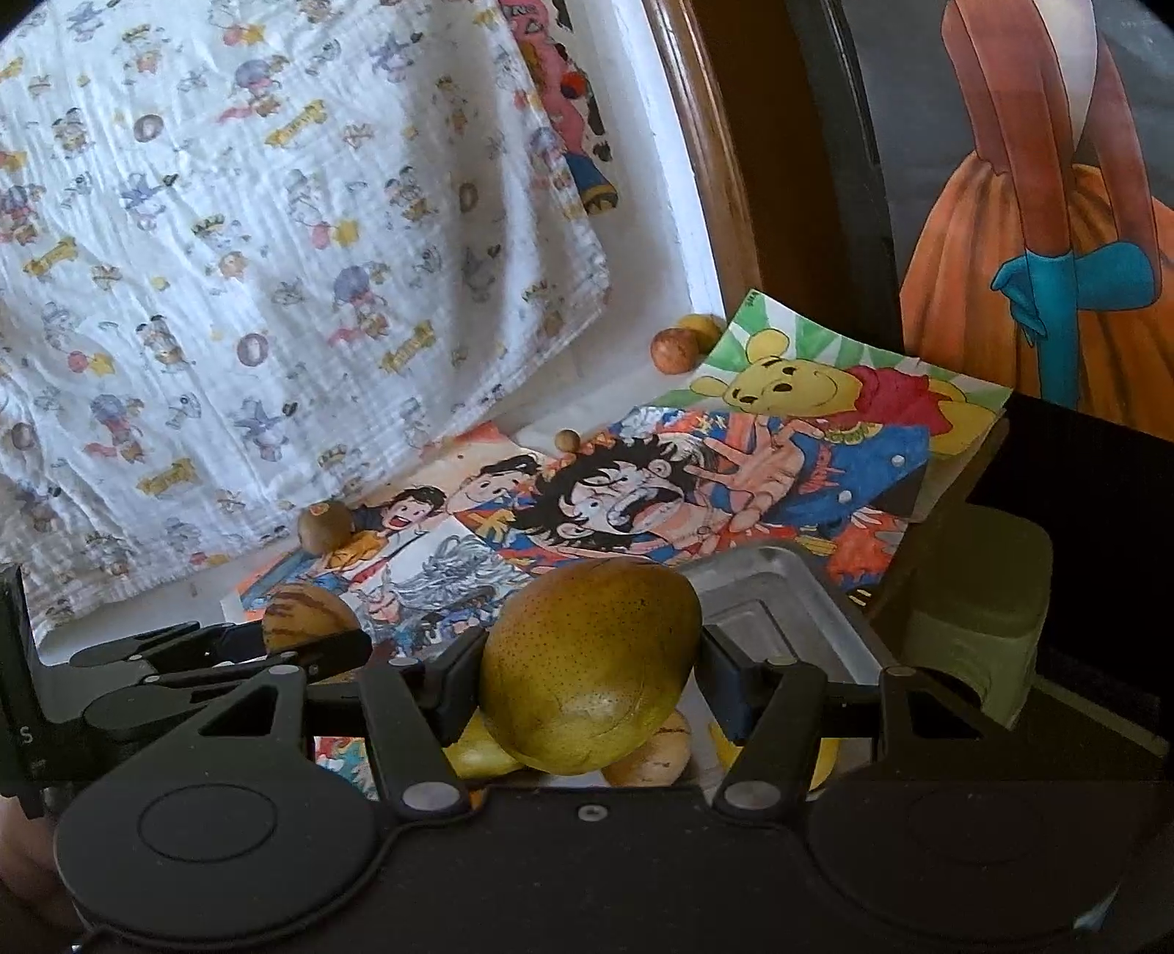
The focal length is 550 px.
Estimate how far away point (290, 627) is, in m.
0.22
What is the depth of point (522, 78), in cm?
51.1
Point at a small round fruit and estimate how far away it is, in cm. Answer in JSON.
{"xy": [674, 349], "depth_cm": 70.6}
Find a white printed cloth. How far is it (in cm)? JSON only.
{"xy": [291, 240], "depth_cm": 45.0}
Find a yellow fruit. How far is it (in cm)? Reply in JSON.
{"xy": [588, 654], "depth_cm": 10.8}
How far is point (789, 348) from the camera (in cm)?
66.2
